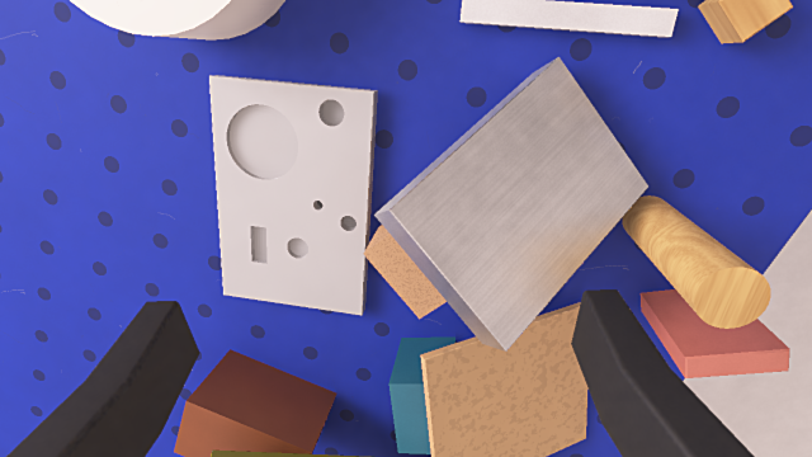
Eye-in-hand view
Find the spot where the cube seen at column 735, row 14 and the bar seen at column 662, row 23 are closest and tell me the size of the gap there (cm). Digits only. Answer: 1.1
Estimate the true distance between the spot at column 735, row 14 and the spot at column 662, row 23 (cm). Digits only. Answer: 2.7
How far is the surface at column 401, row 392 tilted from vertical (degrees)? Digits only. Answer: 90
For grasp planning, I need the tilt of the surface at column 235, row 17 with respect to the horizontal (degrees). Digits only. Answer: 90
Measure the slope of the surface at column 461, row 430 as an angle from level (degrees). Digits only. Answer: 31
